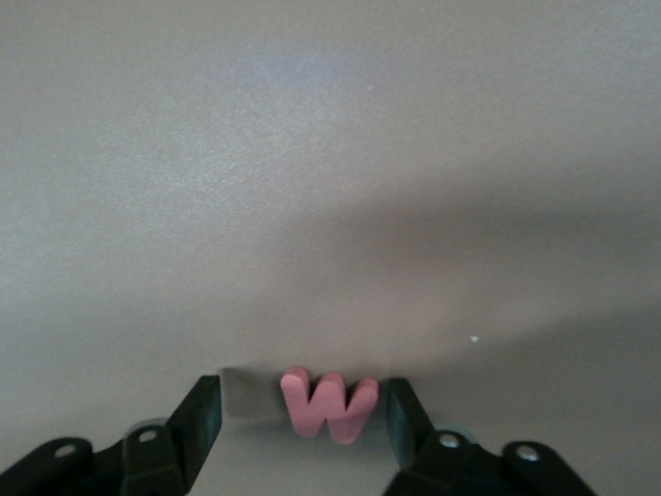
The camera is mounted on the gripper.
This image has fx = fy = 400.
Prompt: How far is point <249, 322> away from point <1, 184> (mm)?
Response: 116 mm.

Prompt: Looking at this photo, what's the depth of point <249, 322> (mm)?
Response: 154 mm.

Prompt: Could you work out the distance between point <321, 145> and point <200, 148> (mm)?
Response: 45 mm.

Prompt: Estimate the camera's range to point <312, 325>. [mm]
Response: 150 mm.

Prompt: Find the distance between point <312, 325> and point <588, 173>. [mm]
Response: 107 mm.

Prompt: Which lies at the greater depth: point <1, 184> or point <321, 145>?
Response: Point <1, 184>.

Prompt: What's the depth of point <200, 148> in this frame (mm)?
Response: 147 mm.

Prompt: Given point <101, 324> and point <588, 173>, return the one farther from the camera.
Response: Point <101, 324>.

